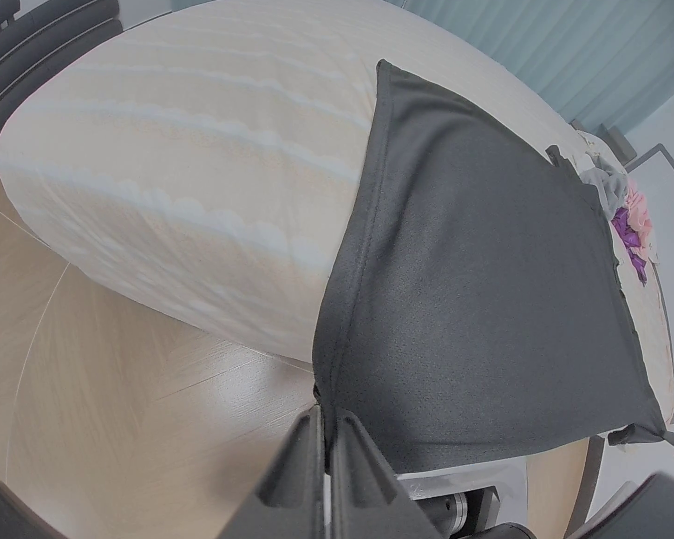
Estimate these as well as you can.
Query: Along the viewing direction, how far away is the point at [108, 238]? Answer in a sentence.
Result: The estimated depth of the point at [108, 238] from the camera is 17.0 cm.
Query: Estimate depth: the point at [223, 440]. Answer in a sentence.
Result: In camera coordinates, the point at [223, 440] has a depth of 39.6 cm.
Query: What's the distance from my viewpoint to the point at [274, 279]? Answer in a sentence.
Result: Looking through the camera, the point at [274, 279] is about 16.5 cm away.
